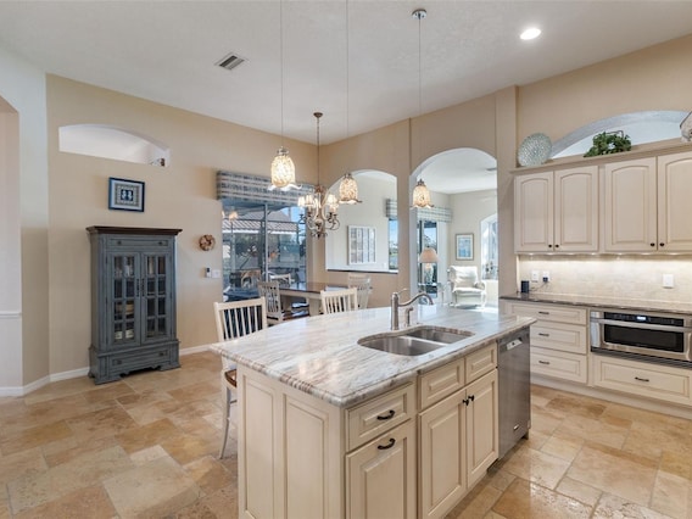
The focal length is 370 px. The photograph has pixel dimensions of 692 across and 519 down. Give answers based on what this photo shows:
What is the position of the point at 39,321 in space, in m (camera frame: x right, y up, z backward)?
(-3.24, -0.65, -3.90)

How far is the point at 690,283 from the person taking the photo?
3.35 metres

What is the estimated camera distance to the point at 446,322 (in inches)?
99.7

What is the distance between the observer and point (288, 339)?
210cm

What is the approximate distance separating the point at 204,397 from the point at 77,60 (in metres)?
3.60

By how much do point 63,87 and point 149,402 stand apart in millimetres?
3543

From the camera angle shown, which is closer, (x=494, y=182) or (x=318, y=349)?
(x=318, y=349)

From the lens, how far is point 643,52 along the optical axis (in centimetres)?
349

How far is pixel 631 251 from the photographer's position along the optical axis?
11.1 feet

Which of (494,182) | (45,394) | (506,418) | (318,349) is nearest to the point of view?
(318,349)

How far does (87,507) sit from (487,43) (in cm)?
458

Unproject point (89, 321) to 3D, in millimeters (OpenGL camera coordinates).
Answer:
(-2963, -711, -4259)

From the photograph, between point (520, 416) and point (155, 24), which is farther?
point (155, 24)

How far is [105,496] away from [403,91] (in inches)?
182

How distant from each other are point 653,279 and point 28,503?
517cm

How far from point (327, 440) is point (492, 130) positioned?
4.25 m

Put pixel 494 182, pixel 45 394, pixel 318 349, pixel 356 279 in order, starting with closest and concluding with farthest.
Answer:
pixel 318 349, pixel 45 394, pixel 356 279, pixel 494 182

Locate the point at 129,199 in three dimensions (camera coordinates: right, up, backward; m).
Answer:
(-2.67, 0.75, -4.55)

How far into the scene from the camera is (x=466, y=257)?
10523mm

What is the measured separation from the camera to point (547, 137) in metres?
3.99

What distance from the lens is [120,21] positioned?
3081mm

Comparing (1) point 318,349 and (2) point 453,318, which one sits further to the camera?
(2) point 453,318

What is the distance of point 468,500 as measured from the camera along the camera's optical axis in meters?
2.10
